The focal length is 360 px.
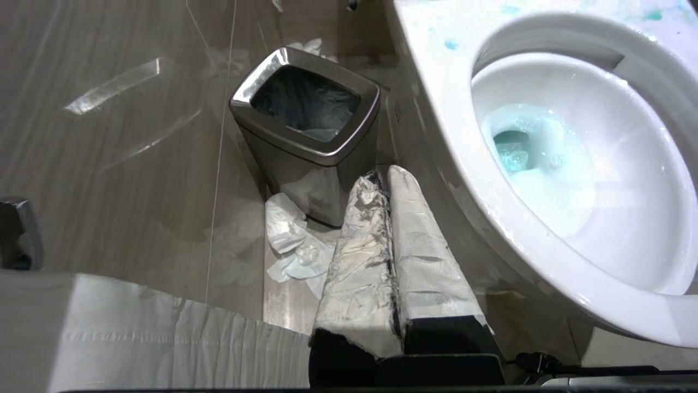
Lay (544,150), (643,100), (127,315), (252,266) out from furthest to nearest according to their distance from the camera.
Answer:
(252,266) → (544,150) → (643,100) → (127,315)

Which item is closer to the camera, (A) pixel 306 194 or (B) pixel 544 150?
(B) pixel 544 150

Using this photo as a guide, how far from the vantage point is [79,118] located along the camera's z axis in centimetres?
29.6

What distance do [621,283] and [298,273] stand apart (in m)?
0.595

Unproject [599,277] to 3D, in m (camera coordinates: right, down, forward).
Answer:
(0.233, 0.072, 0.338)

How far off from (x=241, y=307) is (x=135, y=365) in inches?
19.17

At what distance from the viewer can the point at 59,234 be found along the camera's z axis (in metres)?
0.266

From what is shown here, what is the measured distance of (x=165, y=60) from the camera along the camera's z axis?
0.441m

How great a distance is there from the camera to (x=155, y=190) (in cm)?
39.6

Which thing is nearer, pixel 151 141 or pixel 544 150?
pixel 151 141

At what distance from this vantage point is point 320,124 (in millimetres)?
759

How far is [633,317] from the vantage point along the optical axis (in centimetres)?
32.1

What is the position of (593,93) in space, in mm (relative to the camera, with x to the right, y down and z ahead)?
(377, -167, 562)

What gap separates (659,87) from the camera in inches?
19.36

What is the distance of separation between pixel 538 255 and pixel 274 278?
57.9 centimetres

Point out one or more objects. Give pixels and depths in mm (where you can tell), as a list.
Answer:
- cleaner (513, 155): 617 mm
- bin (307, 125)
- bowl (545, 229): 362 mm

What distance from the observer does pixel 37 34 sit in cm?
26.7

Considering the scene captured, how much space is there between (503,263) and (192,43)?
0.511 metres
